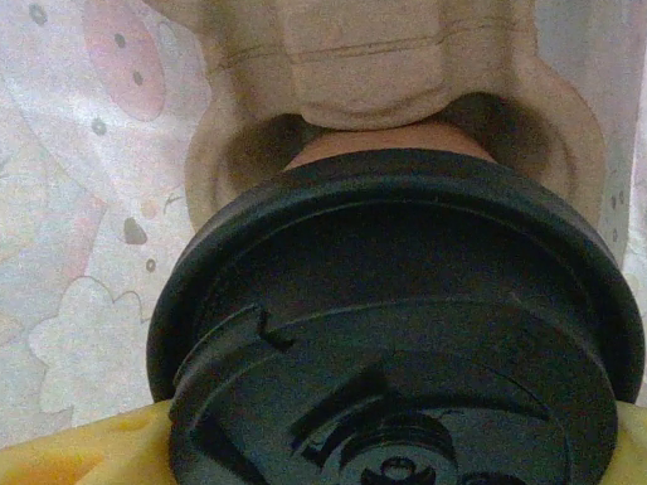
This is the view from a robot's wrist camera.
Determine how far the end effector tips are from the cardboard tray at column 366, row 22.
About 8.0 centimeters.
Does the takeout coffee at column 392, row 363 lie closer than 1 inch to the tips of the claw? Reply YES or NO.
NO.
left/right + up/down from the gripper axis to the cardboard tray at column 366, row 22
Left by 0.6 centimeters, up by 6.8 centimeters.
